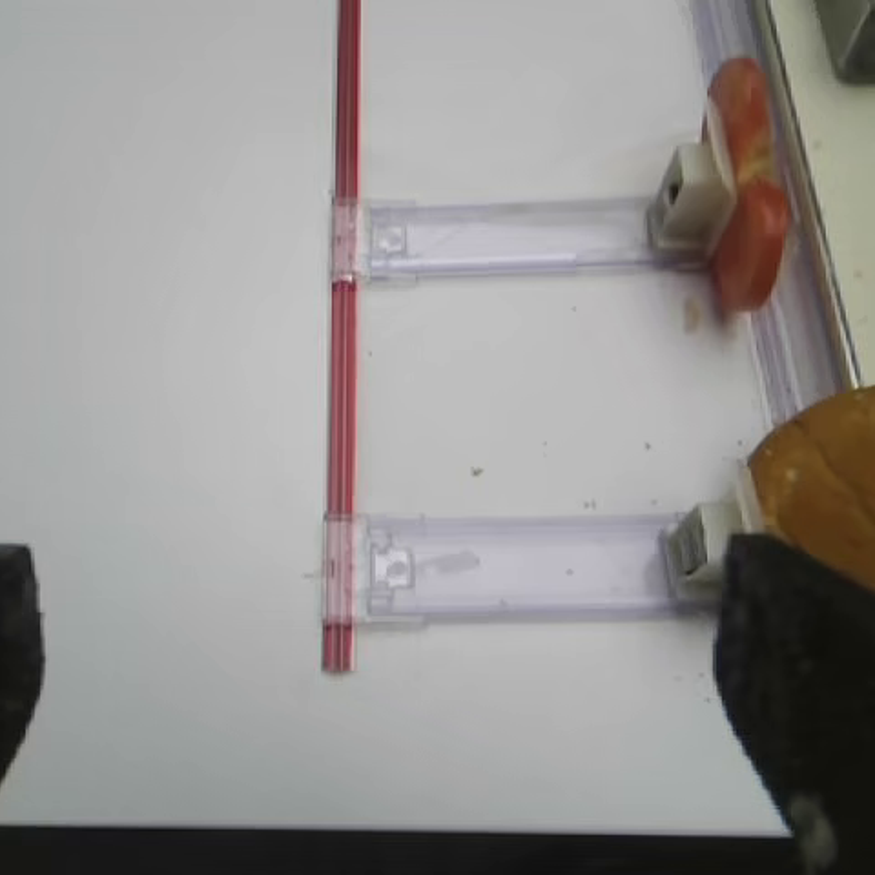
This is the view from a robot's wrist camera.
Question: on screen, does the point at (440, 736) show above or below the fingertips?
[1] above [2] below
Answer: 2

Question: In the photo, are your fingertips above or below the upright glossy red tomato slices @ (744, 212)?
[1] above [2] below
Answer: 2

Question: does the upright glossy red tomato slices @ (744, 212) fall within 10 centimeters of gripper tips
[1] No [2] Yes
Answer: 1

